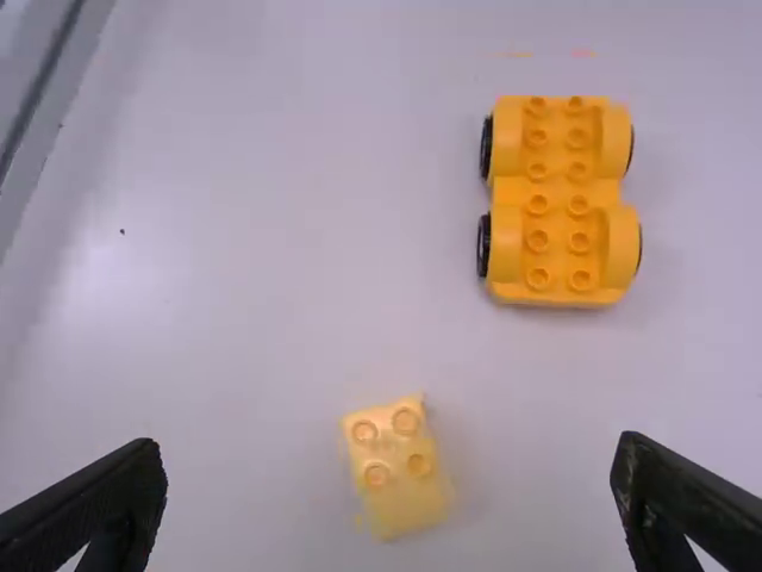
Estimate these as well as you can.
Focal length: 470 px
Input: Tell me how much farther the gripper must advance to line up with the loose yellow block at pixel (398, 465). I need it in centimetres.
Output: Approximately 5.4 cm
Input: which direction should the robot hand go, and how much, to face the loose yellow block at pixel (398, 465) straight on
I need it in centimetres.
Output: Right: 0.5 cm, down: 5.8 cm
